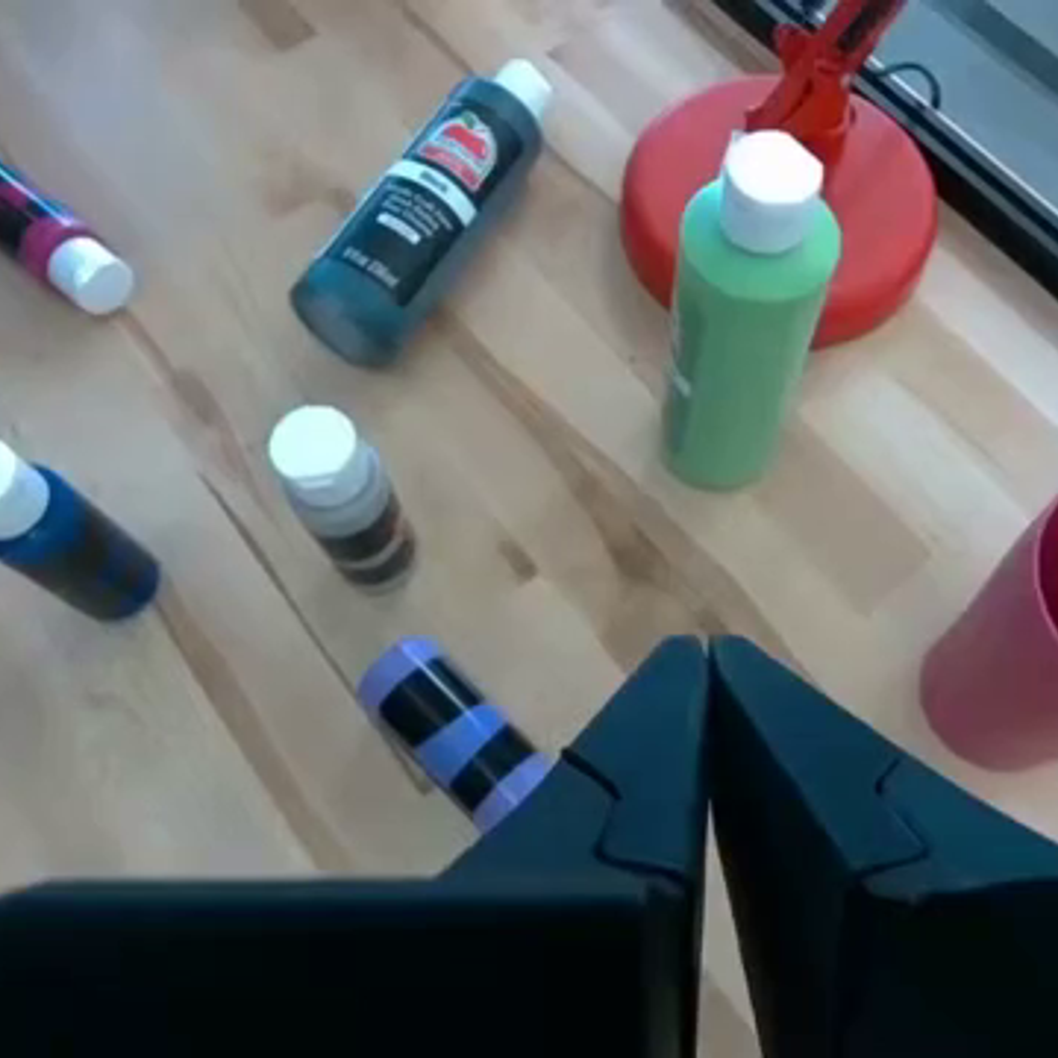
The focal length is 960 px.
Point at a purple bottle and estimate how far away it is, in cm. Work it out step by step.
Pixel: (445, 721)
Opposite edges: (415, 764), (481, 698)
Apparent span = sqrt((481 - 415)^2 + (764 - 698)^2) = 93 px
Real span: about 3.2 cm
Depth = focal length * real span / apparent span = 960 * 3.2 / 93 = 33.0 cm
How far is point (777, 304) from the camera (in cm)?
28.6
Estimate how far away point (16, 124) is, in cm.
47.5
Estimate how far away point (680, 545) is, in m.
0.394
